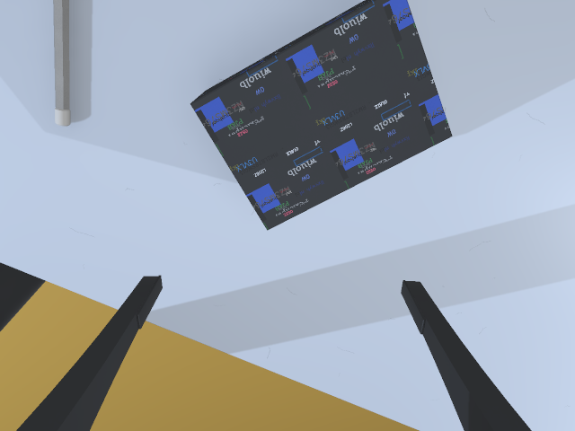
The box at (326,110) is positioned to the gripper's right.
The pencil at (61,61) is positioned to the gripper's left.
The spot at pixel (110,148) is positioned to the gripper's left.
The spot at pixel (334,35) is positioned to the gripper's right.
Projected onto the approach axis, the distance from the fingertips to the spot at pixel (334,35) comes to 86 mm.
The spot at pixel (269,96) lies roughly 108 mm from the fingertips.
